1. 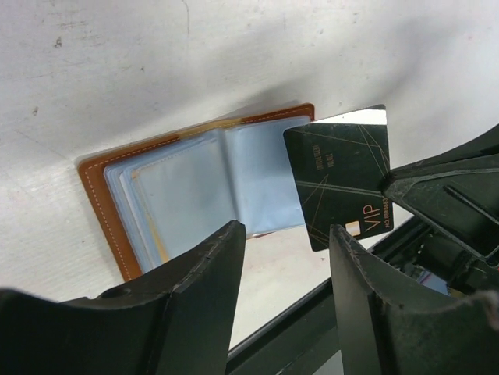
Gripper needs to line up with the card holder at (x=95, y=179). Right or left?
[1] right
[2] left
[2] left
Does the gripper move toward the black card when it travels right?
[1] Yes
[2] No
[1] Yes
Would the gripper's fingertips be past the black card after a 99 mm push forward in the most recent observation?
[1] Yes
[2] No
[1] Yes
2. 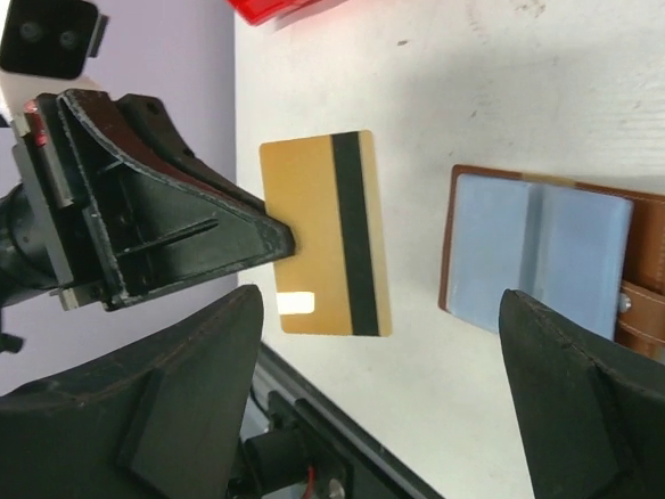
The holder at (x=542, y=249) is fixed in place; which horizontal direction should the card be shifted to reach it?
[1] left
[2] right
[2] right
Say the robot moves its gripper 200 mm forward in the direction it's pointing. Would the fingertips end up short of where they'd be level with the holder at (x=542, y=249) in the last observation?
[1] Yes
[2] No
[2] No
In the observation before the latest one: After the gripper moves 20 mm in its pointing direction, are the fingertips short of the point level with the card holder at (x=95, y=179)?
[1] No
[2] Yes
[2] Yes
